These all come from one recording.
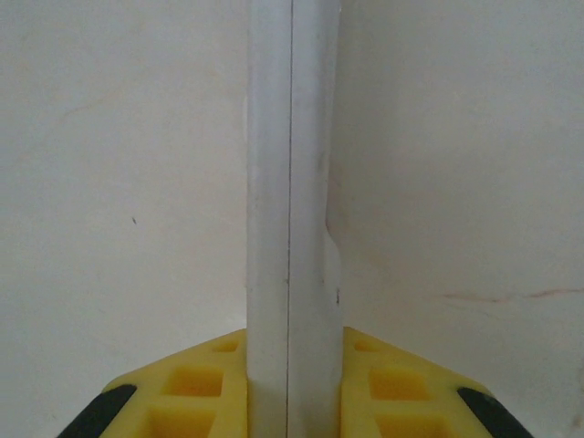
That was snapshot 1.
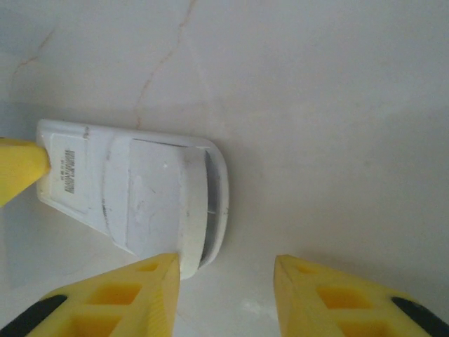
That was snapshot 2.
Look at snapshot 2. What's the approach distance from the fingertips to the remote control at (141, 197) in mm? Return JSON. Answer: {"answer_mm": 27}
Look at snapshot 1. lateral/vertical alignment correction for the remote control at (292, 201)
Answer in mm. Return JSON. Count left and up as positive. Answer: {"left_mm": 1, "up_mm": 46}
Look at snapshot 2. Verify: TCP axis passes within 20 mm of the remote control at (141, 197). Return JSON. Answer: {"answer": false}
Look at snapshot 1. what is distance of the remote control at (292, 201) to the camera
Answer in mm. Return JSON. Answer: {"answer_mm": 65}
